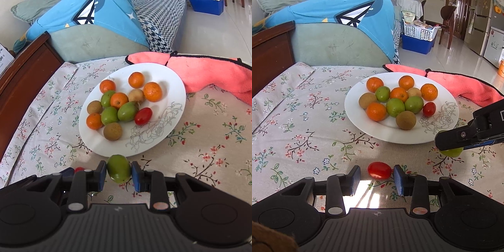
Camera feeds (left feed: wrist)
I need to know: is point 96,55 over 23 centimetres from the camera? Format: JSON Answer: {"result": true}
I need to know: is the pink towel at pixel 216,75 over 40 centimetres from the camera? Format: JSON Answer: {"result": false}
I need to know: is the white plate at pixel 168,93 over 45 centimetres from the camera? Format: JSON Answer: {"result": false}
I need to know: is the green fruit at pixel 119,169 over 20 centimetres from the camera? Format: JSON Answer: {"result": false}
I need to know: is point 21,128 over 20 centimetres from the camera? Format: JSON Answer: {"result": true}
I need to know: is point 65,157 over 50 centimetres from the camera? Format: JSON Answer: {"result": false}
